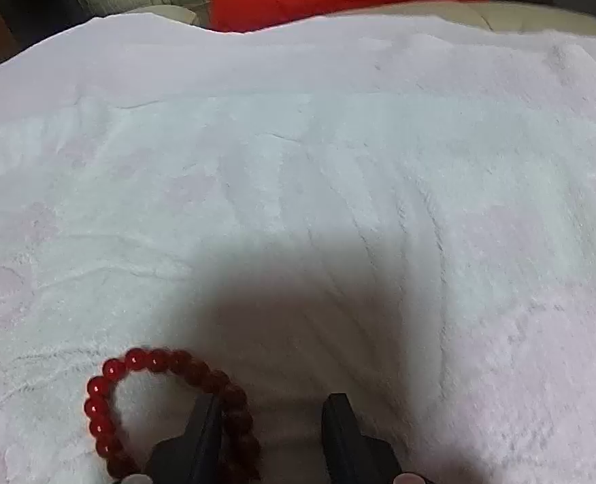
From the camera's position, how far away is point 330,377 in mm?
129

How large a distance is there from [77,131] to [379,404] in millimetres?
372

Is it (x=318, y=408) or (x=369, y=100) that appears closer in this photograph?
(x=318, y=408)

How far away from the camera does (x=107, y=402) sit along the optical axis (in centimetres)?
13.6

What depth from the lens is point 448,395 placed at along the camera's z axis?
116 millimetres

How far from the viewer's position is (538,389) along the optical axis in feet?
0.36

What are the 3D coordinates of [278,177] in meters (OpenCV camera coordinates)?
(-0.009, -0.032, 0.209)

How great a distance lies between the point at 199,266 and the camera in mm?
179

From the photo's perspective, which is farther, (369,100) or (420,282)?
(369,100)

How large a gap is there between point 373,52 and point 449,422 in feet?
0.90

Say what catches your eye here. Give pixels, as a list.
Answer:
- red bead bracelet (124,382)

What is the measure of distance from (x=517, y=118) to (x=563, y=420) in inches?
6.44

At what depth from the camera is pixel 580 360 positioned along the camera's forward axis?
11.2cm

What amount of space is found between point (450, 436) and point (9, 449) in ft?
0.58

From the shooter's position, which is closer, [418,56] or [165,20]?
[418,56]

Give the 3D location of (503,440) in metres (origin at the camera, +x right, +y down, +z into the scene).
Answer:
(0.062, 0.056, 0.102)

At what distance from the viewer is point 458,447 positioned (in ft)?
0.34

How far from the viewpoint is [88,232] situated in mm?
226
